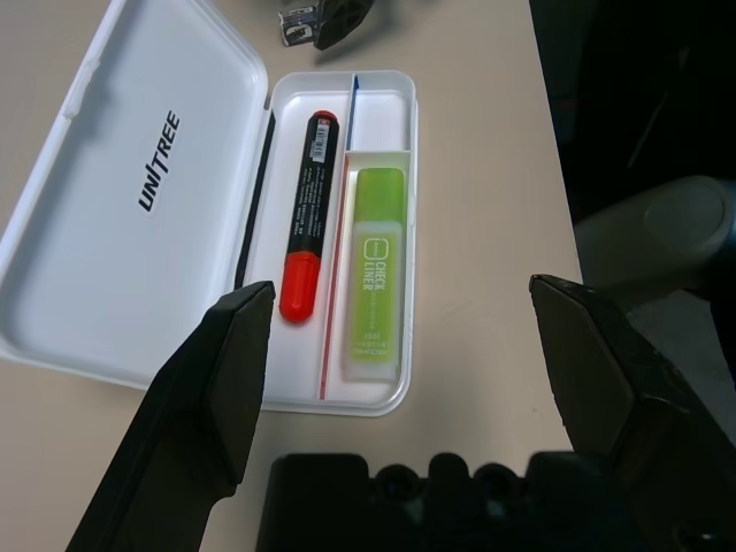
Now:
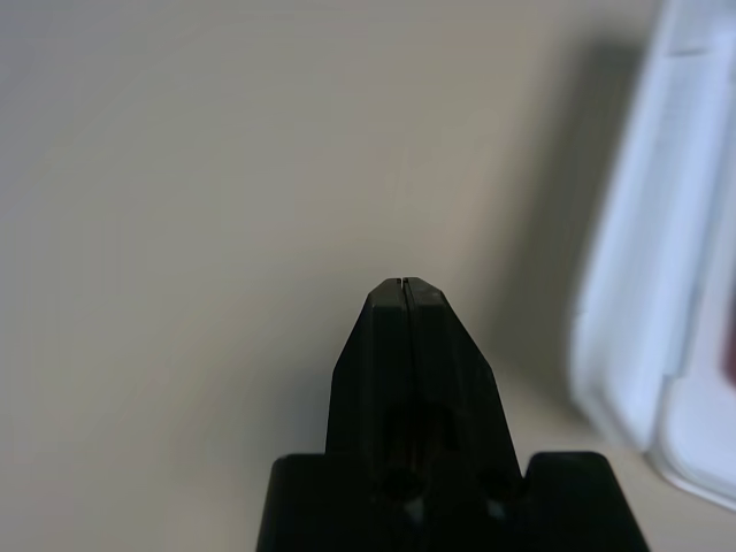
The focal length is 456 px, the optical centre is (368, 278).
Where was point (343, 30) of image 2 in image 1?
out of view
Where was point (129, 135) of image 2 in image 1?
out of view
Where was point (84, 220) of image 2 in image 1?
out of view
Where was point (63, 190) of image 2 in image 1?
out of view
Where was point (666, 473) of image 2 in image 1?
hidden
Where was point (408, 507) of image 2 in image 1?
on the gripper
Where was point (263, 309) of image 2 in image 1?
out of view
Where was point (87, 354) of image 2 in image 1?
out of view
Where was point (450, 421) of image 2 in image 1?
on the gripper
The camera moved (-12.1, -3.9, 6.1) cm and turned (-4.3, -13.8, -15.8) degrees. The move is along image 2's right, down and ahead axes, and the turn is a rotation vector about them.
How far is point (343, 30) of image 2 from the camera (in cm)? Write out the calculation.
Same point in image 1: out of view, so can't triangulate
Depth ~ 26.5 cm
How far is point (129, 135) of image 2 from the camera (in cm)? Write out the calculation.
Same point in image 1: out of view, so can't triangulate
Depth ~ 26.0 cm
